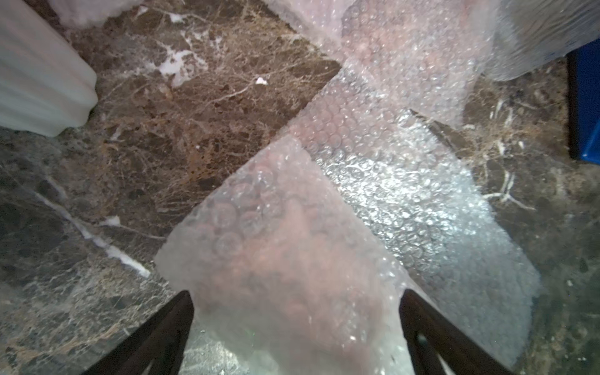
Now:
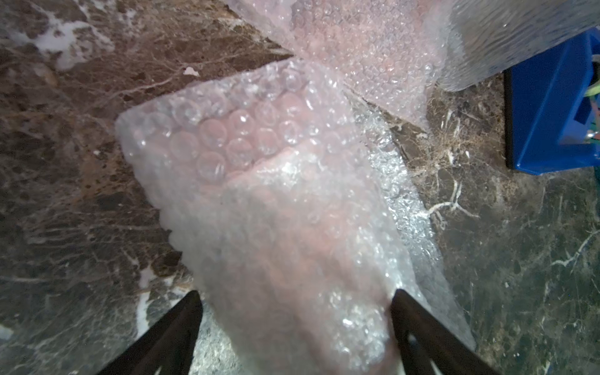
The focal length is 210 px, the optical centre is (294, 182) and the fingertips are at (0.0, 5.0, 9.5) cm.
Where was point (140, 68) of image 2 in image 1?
[225, 82]
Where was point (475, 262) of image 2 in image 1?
[530, 256]
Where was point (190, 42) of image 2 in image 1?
[260, 57]
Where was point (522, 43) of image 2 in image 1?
[583, 27]
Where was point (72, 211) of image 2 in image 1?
[183, 189]
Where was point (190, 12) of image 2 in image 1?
[259, 33]
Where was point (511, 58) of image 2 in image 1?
[570, 43]
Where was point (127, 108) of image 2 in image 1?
[217, 113]
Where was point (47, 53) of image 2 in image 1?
[166, 76]
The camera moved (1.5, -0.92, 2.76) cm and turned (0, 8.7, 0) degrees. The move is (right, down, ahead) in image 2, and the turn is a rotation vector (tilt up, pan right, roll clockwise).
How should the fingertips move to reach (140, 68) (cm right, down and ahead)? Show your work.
Same point in image 1: (225, 82)
Lens distortion: small
Without the rotation = (225, 82) rotated by (0, -8.7, 0) degrees = (188, 75)
Shift in x = 188 - 140 = 48 px
Pixels from centre = 188 - 294 = -106 px
Depth = (focal length * move right - pixels from centre * move ahead) / shift = (210 * 1.5 - (-106) * 2.76) / 48 = (315 - (-292.56)) / 48 = 607.56 / 48 = 12.7 cm
Right of the camera ~ -9.3 cm
Down from the camera ~ -6.4 cm
From the fingertips = (right, down, depth) - fingertips = (-9.3, -6.4, 12.7) - (0.0, 5.0, 9.5) = (-9.3, -11.4, 3.2) cm
If I closed now, would that point be between the fingertips? no
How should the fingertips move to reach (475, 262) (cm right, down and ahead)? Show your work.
Same point in image 1: (530, 256)
Lens distortion: small
Without the rotation = (530, 256) rotated by (0, -8.7, 0) degrees = (468, 246)
Shift in y = 246 - 262 = -16 px
Pixels from centre = 246 - 182 = 64 px
Depth = (focal length * move down - pixels from centre * move ahead) / shift = (210 * (-0.92) - 64 * 2.76) / (-16) = (-193.2 - 176.64) / (-16) = -369.84 / (-16) = 23.1 cm
Right of the camera ~ 19.9 cm
Down from the camera ~ 8.4 cm
From the fingertips = (right, down, depth) - fingertips = (19.9, 8.4, 23.1) - (0.0, 5.0, 9.5) = (19.9, 3.4, 13.6) cm
If I closed now, would that point be between the fingertips? no
